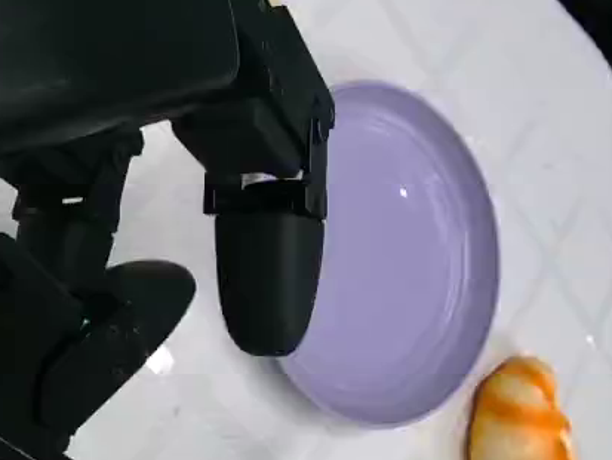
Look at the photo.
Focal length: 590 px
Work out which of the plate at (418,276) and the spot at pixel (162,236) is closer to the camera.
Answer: That would be the spot at pixel (162,236).
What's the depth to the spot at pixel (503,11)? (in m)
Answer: Around 0.467 m.
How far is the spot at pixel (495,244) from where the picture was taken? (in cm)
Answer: Estimated at 39.4 cm.
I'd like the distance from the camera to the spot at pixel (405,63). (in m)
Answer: It's roughly 0.395 m from the lens.
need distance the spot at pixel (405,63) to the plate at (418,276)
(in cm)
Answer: It comes to 14.2 cm.
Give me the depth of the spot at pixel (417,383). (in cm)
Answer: Estimated at 35.5 cm.
